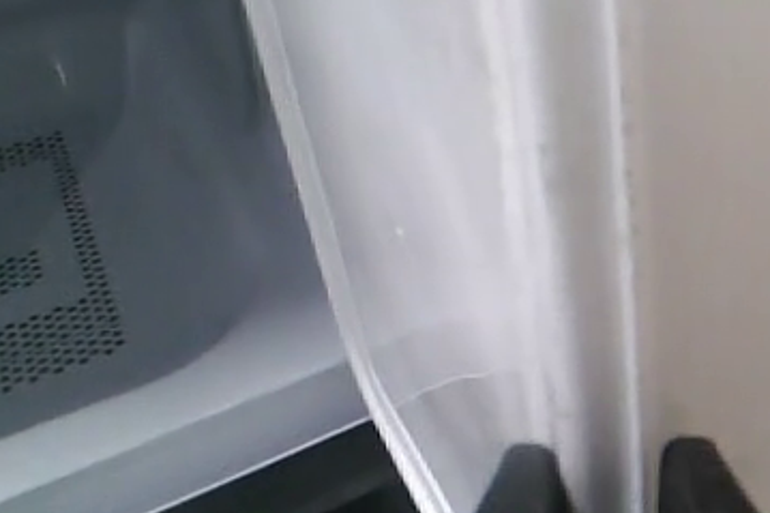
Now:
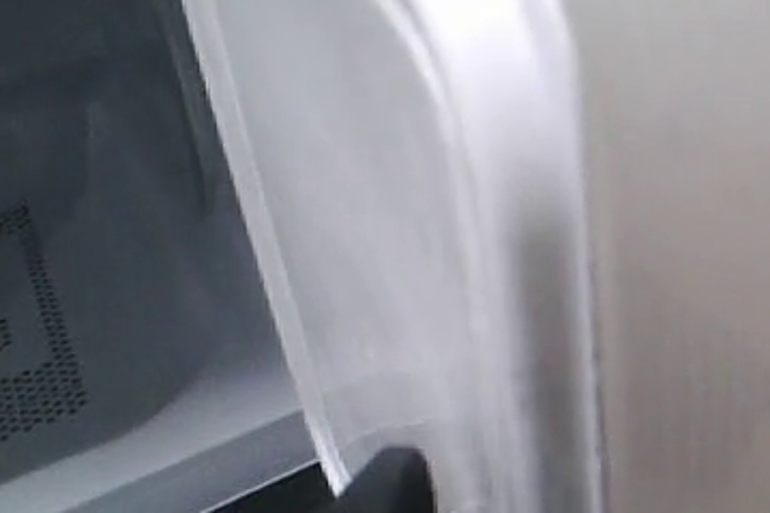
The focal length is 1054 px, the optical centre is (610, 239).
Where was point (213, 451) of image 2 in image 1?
[265, 396]
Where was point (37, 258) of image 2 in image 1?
[71, 187]
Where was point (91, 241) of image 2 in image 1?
[128, 169]
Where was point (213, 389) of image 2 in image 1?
[264, 327]
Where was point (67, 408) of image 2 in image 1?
[103, 348]
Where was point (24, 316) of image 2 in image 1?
[57, 248]
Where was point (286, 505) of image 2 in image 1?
[347, 458]
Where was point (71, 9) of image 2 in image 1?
out of view
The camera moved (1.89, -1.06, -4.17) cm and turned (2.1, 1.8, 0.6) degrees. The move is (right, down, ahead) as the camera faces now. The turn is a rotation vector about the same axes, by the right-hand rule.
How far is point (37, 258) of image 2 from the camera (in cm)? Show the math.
In image 1: (71, 187)
Lens distortion: small
Corrected for the turn = (71, 187) rotated by (-2.1, -1.8, -0.6) degrees = (29, 231)
Disparity in y = 231 - 258 = -27 px
Pixels from centre = 231 - 239 = -8 px
Depth = (focal length × move down - pixels from centre × move ahead) / disparity = (1054 × (-1.06) - (-8) × (-4.17)) / (-27) = (-1117.24 - 33.36) / (-27) = -1150.6 / (-27) = 42.6 cm
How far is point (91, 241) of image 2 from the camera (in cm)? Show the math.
In image 1: (128, 169)
Lens distortion: small
Corrected for the turn = (128, 169) rotated by (-2.1, -1.8, -0.6) degrees = (88, 212)
Disparity in y = 212 - 241 = -29 px
Pixels from centre = 212 - 239 = -27 px
Depth = (focal length × move down - pixels from centre × move ahead) / disparity = (1054 × (-1.06) - (-27) × (-4.17)) / (-29) = (-1117.24 - 112.59) / (-29) = -1229.83 / (-29) = 42.4 cm
